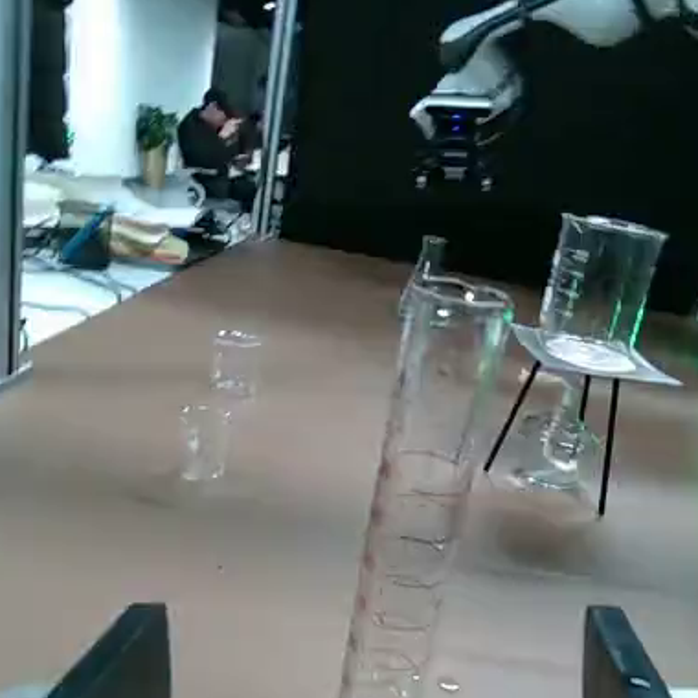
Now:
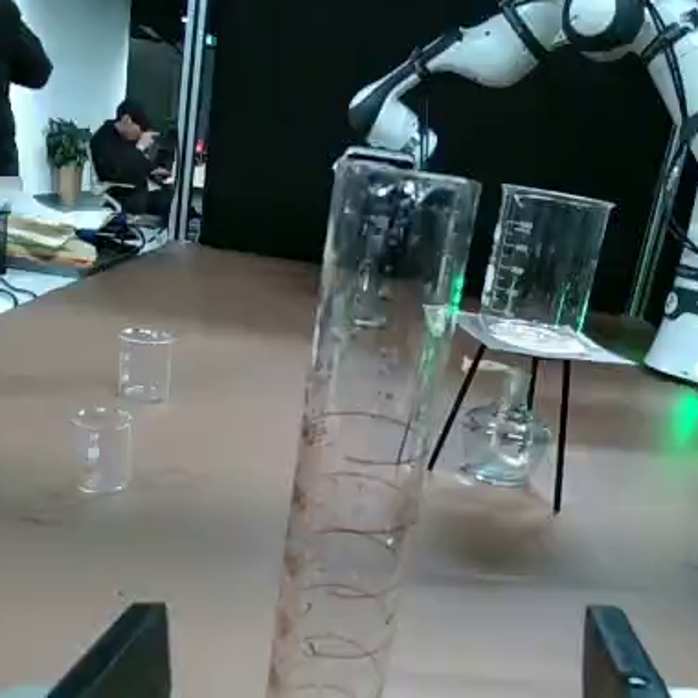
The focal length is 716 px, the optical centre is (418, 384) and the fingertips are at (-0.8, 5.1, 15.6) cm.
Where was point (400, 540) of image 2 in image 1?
[448, 546]
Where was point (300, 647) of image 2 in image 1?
[372, 619]
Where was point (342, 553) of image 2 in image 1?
[405, 554]
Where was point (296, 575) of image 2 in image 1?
[372, 569]
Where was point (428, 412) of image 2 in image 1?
[479, 439]
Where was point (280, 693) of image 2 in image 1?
[356, 652]
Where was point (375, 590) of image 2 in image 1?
[428, 582]
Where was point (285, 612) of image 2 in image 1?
[363, 595]
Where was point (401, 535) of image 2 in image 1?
[449, 543]
